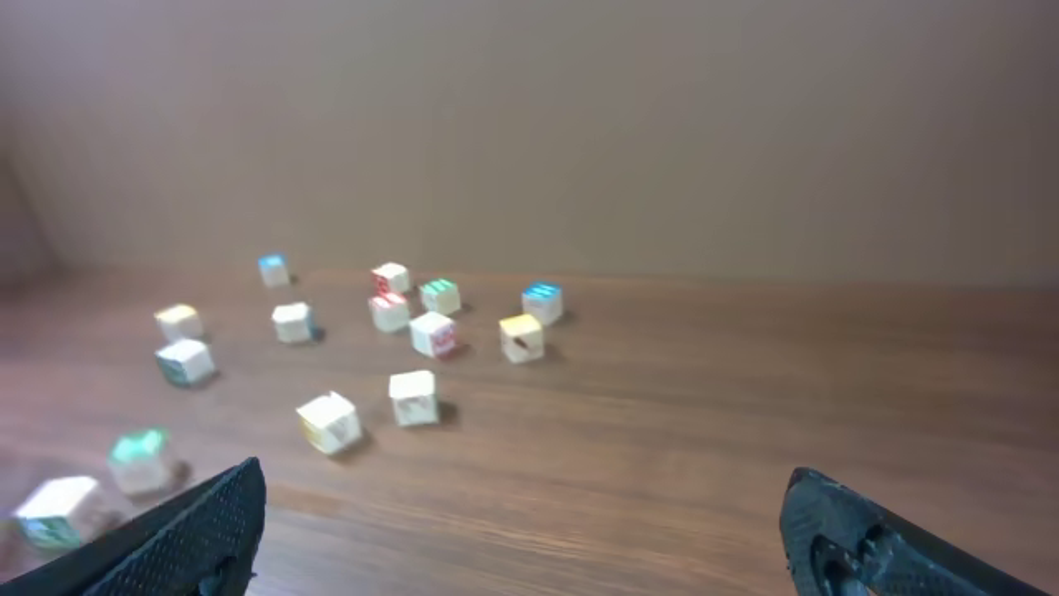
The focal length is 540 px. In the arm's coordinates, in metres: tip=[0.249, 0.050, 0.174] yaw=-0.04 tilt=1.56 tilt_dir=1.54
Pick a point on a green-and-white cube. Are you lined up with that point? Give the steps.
Green-and-white cube: pixel (144, 464)
Spot straight below the gripper: below the picture
Offset right in the picture ≈ -0.282 m
Offset up in the picture ≈ 0.210 m
Picture right, in the arm's axes = (cos(yaw), sin(yaw)) = (cos(-0.04), sin(-0.04)) = (0.999, -0.040)
Picture up, in the arm's axes = (-sin(yaw), cos(yaw)) = (0.040, 0.999)
Move = offset right · picture right + offset up · picture up = -0.282 · (0.999, -0.040) + 0.210 · (0.040, 0.999) = (-0.273, 0.221) m
Goal = tip + move = (0.249, 0.050) + (-0.273, 0.221) = (-0.024, 0.271) m
Length of the move = √((-0.273)² + 0.221²) = 0.351 m
Lined up (within 0.02 m)? 0.351 ≥ 0.02, so no
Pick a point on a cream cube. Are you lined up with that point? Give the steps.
Cream cube: pixel (328, 419)
Spot straight below the gripper: below the picture
Offset right in the picture ≈ -0.159 m
Offset up in the picture ≈ 0.237 m
Picture right, in the arm's axes = (cos(yaw), sin(yaw)) = (cos(-0.04), sin(-0.04)) = (0.999, -0.040)
Picture up, in the arm's axes = (-sin(yaw), cos(yaw)) = (0.040, 0.999)
Move = offset right · picture right + offset up · picture up = -0.159 · (0.999, -0.040) + 0.237 · (0.040, 0.999) = (-0.149, 0.243) m
Goal = tip + move = (0.249, 0.050) + (-0.149, 0.243) = (0.100, 0.293) m
Length of the move = √((-0.149)² + 0.243²) = 0.285 m
Lined up (within 0.02 m)? 0.285 ≥ 0.02, so no
